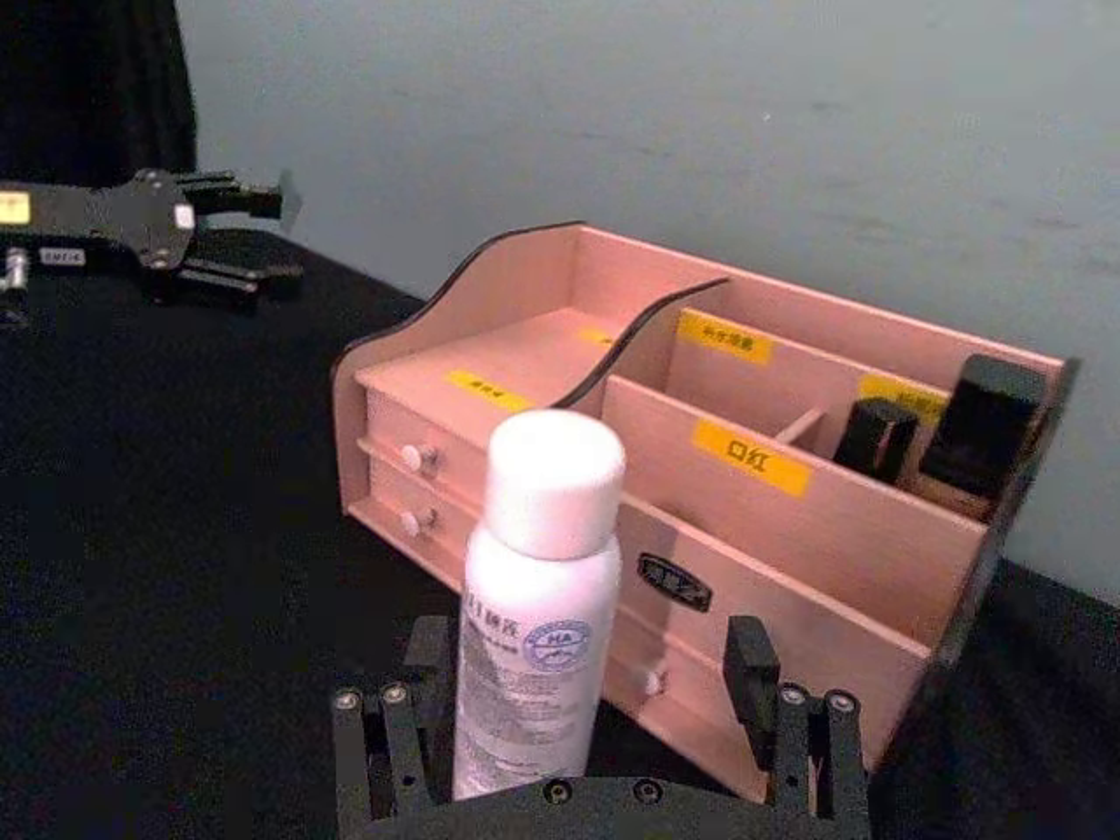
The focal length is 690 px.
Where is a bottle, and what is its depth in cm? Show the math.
Location: (534, 597)
Edge pixels: (463, 601), (613, 614)
Span in the image = sqrt((613 - 463)^2 + (614 - 601)^2) = 151 px
Physical span: about 4.1 cm
Depth = focal length * physical span / span in the image = 690 * 4.1 / 151 = 18.7 cm
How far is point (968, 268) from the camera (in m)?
0.377
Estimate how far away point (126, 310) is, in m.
0.596
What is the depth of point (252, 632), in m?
0.296
